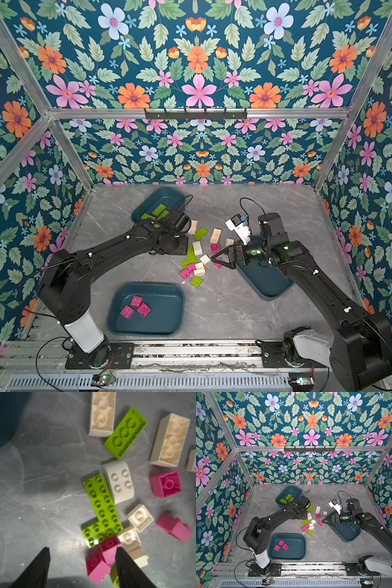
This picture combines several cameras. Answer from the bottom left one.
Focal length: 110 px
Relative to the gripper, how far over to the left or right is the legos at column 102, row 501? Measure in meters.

right: 0.030 meters

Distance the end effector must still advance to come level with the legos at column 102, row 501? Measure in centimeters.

8.5 centimeters

